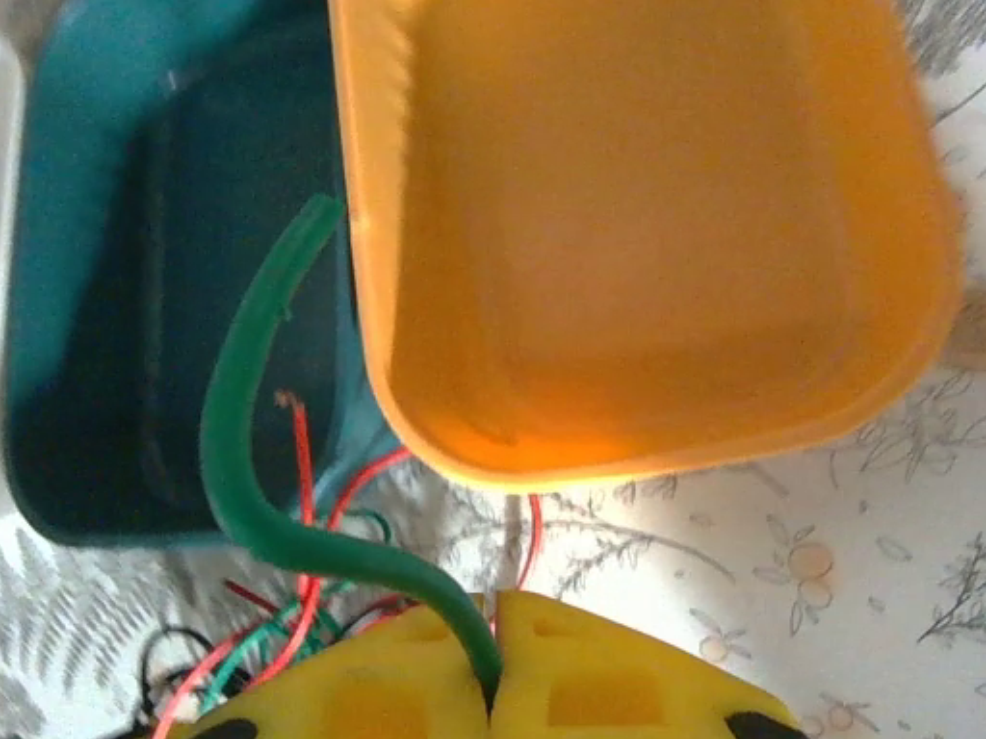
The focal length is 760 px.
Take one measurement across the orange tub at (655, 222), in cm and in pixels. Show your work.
Physical size: about 16.5 cm
Opposite edges: (350, 195), (927, 141)
Size in pixels = sqrt((927 - 350)^2 + (195 - 141)^2) = 580 px
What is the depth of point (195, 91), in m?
0.376
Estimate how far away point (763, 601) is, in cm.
24.1
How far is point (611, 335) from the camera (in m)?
0.272
